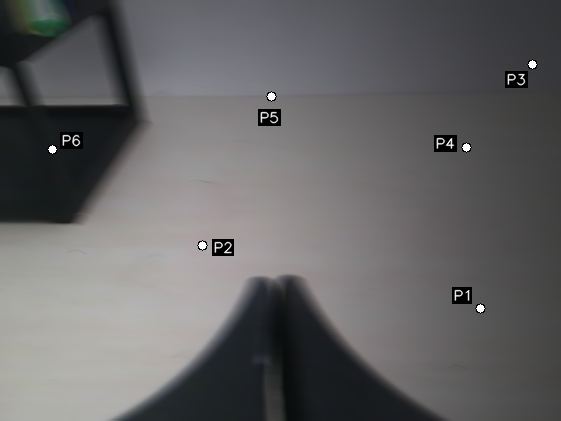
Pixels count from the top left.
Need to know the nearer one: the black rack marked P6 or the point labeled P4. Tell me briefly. Closer: the black rack marked P6
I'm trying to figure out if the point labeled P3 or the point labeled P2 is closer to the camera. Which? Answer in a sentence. The point labeled P2 is the nearer one.
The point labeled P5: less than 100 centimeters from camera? Yes
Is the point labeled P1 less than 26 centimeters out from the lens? No
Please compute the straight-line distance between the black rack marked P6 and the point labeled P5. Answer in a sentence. I get 35.9 centimeters.
